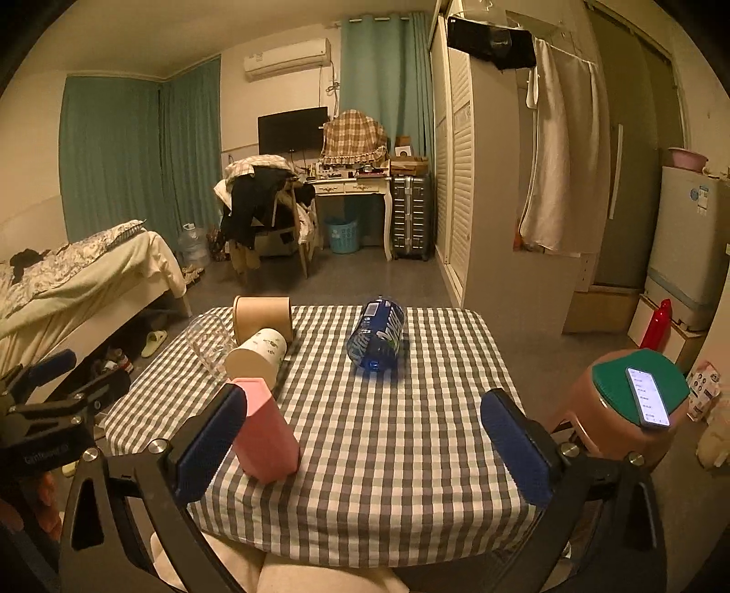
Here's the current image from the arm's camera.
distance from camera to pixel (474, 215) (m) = 1.067
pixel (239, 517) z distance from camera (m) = 0.200
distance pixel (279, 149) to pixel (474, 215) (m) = 2.185
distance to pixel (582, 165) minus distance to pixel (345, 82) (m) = -1.230
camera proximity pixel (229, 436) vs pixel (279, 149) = pixel (229, 436)
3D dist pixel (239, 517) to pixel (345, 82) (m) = 2.992
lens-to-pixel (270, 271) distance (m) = 2.256
